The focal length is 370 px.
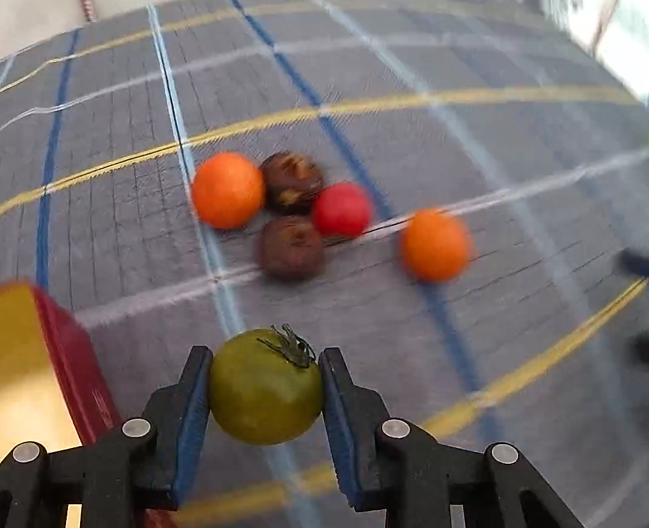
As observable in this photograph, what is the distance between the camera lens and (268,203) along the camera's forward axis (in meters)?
0.208

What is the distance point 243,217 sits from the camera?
0.186m

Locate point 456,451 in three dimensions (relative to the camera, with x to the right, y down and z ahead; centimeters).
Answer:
(3.3, 4.4, 7.7)

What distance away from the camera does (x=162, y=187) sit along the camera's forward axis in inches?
8.29

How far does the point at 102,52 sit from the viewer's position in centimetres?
29.5

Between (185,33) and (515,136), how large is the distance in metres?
0.337

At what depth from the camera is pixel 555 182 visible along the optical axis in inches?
10.24

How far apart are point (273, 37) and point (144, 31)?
0.152 meters

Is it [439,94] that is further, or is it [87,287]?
[439,94]

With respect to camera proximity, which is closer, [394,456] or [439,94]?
[394,456]

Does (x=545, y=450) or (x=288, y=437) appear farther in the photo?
(x=545, y=450)

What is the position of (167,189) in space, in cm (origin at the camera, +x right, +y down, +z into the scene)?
(-9.5, -4.6, 21.0)

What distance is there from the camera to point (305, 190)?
197 mm

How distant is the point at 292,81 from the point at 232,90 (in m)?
0.050

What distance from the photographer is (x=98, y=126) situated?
235 mm

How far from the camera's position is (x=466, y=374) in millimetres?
175

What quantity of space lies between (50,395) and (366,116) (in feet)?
0.896
